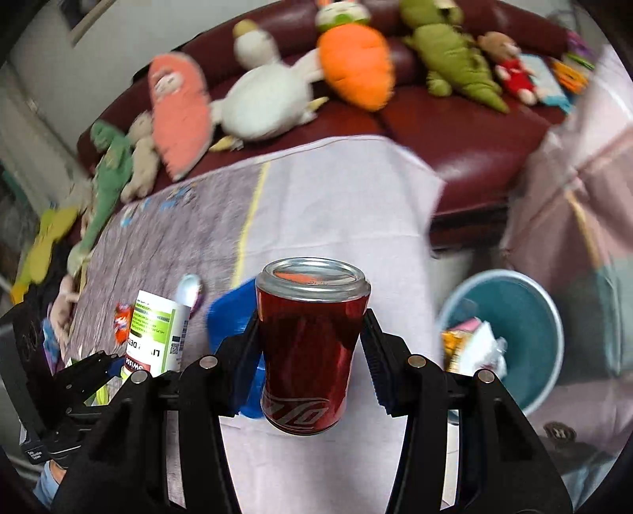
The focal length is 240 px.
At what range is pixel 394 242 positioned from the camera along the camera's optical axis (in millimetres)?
310

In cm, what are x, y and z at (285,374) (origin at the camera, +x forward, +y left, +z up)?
(9.5, 1.2, -5.2)

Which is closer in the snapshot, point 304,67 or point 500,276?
point 500,276

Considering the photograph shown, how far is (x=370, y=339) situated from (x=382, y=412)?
7.18 inches

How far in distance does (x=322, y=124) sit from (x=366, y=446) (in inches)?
28.45

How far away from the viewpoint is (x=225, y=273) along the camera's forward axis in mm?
369

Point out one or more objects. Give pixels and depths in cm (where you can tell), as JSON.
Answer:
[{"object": "deep red soda can", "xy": [311, 349], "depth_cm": 9.2}, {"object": "teal bin", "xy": [526, 316]}, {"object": "maroon sofa", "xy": [454, 142], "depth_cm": 47.9}, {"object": "blue tray", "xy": [229, 316], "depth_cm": 28.6}, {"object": "orange carrot plush", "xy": [356, 67], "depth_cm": 58.3}]

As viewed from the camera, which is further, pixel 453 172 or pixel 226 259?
pixel 453 172

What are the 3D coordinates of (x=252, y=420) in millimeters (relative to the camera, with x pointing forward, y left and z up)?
(238, 73, -200)

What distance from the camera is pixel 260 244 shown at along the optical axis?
14.66 inches

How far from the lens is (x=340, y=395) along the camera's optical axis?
0.338ft

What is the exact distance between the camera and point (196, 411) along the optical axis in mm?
52

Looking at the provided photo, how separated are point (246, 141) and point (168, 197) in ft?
0.864

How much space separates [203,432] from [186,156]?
0.899 m

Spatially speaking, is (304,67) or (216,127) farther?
(216,127)

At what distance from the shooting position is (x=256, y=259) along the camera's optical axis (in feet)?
1.185

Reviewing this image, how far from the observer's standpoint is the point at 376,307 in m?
0.273

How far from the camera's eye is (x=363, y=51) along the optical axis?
0.559 m
